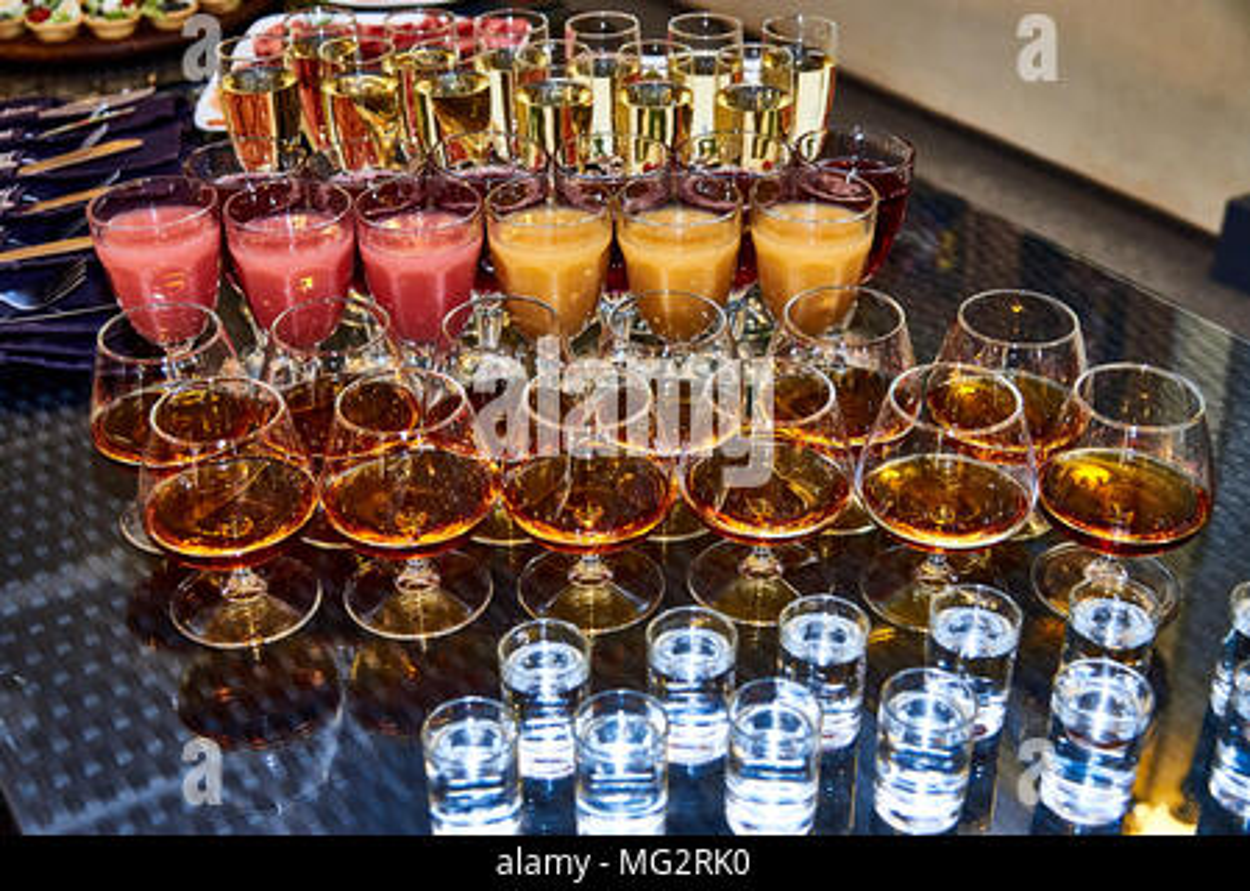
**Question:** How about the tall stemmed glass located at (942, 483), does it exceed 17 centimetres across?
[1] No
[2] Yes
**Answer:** 1

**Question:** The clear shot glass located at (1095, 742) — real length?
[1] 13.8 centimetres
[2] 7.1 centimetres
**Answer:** 2

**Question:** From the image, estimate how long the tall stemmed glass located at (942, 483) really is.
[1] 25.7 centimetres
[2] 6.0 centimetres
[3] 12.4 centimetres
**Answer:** 3

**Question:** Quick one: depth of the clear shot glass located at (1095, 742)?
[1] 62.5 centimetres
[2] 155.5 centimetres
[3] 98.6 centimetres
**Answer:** 3

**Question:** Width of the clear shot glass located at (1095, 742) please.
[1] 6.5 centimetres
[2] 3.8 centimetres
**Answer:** 2

